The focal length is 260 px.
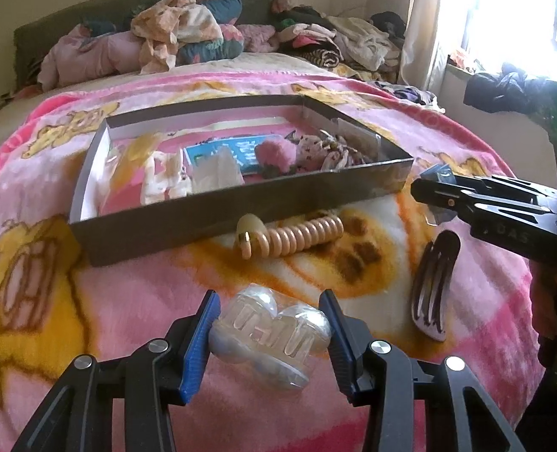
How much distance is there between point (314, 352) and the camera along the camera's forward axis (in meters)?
0.085

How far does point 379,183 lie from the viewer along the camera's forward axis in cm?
22.9

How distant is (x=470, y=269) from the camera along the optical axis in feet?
0.614

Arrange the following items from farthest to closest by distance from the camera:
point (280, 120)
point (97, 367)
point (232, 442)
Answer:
point (280, 120)
point (232, 442)
point (97, 367)

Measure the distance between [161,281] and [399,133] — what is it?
430 mm

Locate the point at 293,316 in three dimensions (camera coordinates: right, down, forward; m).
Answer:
(0.006, 0.033, 0.092)

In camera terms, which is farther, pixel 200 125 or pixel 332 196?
pixel 200 125

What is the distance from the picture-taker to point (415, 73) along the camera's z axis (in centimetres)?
144.0

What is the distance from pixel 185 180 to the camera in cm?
19.3

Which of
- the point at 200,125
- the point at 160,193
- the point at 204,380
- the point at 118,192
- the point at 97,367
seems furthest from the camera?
the point at 200,125

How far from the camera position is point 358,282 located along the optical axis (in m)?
0.169

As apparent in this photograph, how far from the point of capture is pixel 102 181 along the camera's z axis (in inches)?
8.26

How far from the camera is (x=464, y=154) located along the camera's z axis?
1.266 ft

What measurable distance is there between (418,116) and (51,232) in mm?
671

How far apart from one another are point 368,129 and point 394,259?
0.173 meters

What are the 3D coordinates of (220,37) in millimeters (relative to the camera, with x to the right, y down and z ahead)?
(-252, -856, 934)

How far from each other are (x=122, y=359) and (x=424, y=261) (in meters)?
0.206

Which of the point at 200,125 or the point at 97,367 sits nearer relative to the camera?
the point at 97,367

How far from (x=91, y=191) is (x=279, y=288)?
17.2 centimetres

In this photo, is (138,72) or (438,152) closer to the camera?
(438,152)

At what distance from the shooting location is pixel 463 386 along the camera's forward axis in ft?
0.168

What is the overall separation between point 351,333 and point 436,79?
6.647 ft

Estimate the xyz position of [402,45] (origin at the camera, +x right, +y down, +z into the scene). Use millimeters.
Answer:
(919, -1317, 1399)
